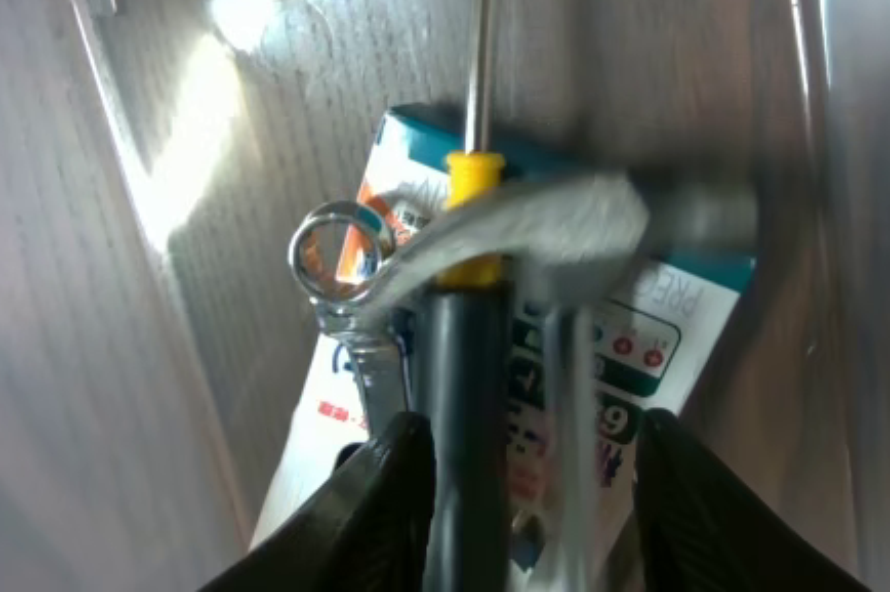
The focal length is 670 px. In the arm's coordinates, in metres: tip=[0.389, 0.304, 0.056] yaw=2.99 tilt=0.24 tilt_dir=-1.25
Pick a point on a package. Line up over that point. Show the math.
Package: pixel (659, 322)
Going straight down, the gripper lands at: (538, 383)
Gap right in the picture ≈ 0.020 m
Gap up in the picture ≈ 0.012 m
Picture right, in the arm's axes = (cos(yaw), sin(yaw)) = (cos(2.99), sin(2.99)) = (-0.989, 0.151)
Picture up, in the arm's axes = (-sin(yaw), cos(yaw)) = (-0.151, -0.989)
Move = gap right × picture right + gap up × picture up = 0.020 × (-0.989, 0.151) + 0.012 × (-0.151, -0.989) = (-0.022, -0.009) m
Target = tip + move = (0.389, 0.304) + (-0.022, -0.009) = (0.367, 0.295) m
Distance to move = √((-0.022)² + (-0.009)²) = 0.024 m
Lined up to begin with (within 0.02 m)? 0.024 ≥ 0.02, so no
